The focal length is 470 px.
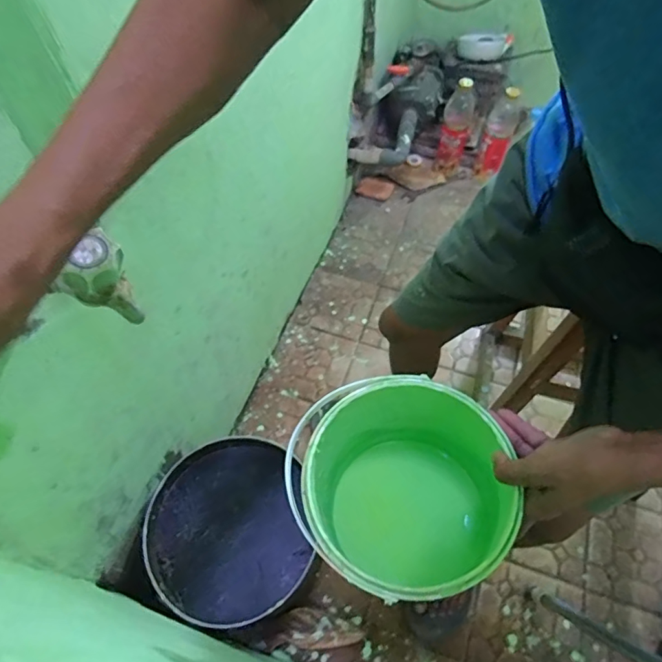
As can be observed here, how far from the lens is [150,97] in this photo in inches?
10.96

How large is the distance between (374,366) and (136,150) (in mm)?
987

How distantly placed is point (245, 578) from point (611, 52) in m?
0.83

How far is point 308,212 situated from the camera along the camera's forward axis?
4.012ft

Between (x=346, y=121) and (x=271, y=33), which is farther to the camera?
(x=346, y=121)

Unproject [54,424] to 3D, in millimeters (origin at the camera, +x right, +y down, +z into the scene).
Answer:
(-308, 104, 529)

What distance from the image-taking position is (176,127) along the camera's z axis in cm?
29.9

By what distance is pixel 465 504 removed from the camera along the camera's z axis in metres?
0.55

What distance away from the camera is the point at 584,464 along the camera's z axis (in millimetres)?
351

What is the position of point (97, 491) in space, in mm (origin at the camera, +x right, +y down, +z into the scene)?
(-321, 220, 651)

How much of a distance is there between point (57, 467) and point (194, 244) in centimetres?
34.9

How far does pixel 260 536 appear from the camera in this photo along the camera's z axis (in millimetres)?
825

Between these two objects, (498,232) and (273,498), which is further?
(273,498)

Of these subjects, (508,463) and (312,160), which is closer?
(508,463)

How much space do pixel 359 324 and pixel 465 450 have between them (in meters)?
0.73

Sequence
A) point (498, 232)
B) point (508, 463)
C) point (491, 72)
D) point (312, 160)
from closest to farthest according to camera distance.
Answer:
point (508, 463) < point (498, 232) < point (312, 160) < point (491, 72)

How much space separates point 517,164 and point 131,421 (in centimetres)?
60.5

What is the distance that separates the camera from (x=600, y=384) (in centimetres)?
51.8

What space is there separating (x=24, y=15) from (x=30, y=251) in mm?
234

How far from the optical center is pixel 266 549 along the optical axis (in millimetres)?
813

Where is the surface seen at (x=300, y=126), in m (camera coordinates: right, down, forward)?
(-0.066, -0.441, 1.021)

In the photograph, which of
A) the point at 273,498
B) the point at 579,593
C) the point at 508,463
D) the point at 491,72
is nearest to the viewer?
the point at 508,463

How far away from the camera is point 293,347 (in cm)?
126.2
